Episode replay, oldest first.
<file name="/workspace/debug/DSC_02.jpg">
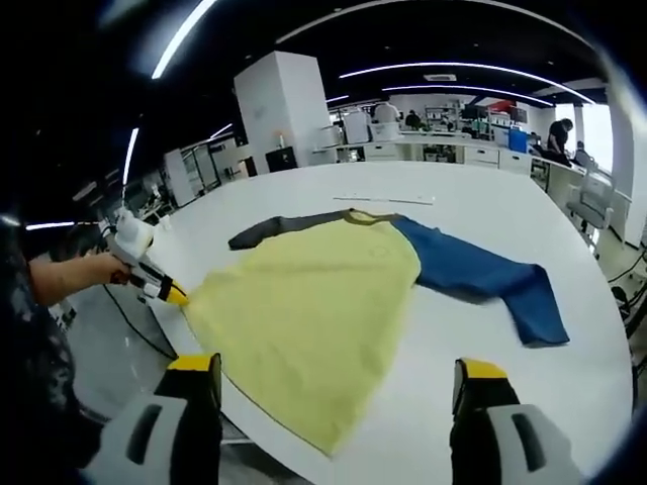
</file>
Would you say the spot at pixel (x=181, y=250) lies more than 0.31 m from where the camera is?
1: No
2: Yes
2: Yes
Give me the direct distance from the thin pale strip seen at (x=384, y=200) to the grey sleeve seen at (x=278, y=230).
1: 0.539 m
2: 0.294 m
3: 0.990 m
2: 0.294 m
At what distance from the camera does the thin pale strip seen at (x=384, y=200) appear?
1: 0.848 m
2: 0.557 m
2: 0.557 m
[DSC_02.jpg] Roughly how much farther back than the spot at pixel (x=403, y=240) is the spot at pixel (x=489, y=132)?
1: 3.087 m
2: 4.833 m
1: 3.087 m
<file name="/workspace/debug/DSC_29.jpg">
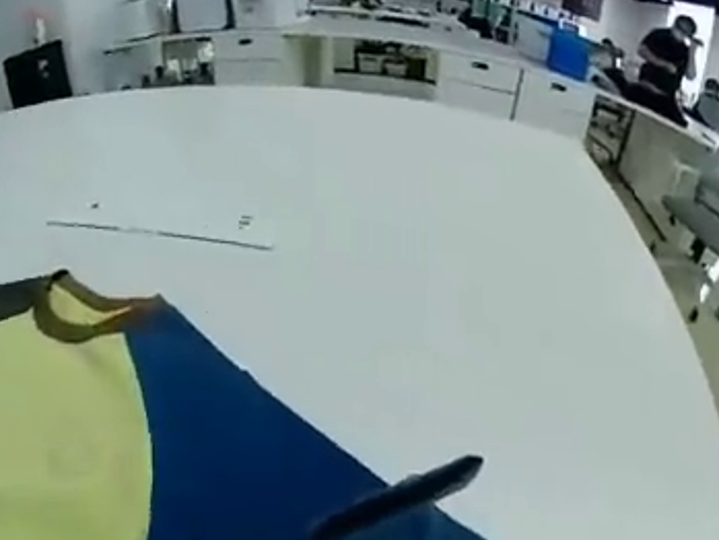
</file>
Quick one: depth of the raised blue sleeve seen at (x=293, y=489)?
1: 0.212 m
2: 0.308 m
1: 0.212 m
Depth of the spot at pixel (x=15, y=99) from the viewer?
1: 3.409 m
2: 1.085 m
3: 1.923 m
3: 1.923 m
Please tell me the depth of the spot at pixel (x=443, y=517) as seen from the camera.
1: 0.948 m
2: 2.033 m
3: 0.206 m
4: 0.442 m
3: 0.206 m
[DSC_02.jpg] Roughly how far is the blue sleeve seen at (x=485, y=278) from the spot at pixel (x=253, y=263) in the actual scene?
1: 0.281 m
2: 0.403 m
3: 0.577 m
2: 0.403 m
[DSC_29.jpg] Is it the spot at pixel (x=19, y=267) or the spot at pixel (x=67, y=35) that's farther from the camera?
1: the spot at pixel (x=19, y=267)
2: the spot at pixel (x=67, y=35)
2: the spot at pixel (x=67, y=35)
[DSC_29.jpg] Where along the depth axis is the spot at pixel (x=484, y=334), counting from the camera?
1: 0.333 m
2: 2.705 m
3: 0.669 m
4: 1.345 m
1: 0.333 m
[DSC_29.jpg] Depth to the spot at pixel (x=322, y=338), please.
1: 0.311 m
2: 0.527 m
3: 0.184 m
1: 0.311 m
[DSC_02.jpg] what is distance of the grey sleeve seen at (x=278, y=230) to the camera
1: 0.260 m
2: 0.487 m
2: 0.487 m
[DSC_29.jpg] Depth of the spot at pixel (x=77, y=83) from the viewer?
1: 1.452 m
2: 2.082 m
2: 2.082 m
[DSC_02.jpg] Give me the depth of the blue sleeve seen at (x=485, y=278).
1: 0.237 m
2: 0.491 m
1: 0.237 m
